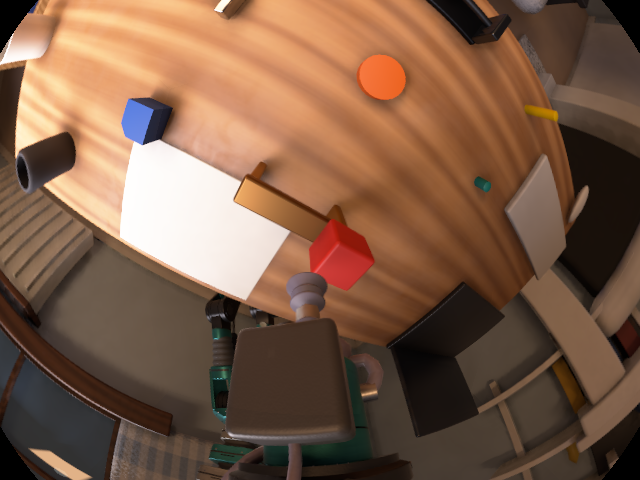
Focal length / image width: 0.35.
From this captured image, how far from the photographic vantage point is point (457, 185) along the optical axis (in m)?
0.261

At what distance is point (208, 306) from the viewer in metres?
0.778

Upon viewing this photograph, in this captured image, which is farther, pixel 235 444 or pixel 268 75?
pixel 235 444

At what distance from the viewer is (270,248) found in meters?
0.289

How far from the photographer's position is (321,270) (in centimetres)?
17.7

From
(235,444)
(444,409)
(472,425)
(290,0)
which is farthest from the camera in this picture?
(472,425)

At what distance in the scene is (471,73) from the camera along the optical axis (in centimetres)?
17.6

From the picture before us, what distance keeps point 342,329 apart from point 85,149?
0.545m

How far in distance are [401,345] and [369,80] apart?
0.506 meters

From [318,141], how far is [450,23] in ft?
0.756

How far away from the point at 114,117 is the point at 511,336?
147.1 centimetres

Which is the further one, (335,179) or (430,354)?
(430,354)

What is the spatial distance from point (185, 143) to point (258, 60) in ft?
0.400

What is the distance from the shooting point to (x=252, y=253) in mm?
291

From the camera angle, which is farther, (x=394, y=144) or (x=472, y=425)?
(x=472, y=425)

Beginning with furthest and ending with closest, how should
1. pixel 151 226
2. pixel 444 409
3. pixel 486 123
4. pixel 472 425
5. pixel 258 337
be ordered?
1. pixel 472 425
2. pixel 444 409
3. pixel 151 226
4. pixel 486 123
5. pixel 258 337

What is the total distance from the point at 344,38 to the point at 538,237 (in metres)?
0.511

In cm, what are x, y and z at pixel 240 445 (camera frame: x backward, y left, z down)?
(-41.9, 22.9, 59.3)

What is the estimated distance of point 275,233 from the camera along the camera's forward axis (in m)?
0.277

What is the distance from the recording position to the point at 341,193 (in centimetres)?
25.9

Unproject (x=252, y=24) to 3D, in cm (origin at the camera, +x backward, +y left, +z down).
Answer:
(-14.4, 6.9, -21.9)

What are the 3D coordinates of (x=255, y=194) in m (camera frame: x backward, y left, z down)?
(-0.179, 0.054, -0.038)

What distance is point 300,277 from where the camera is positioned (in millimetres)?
125
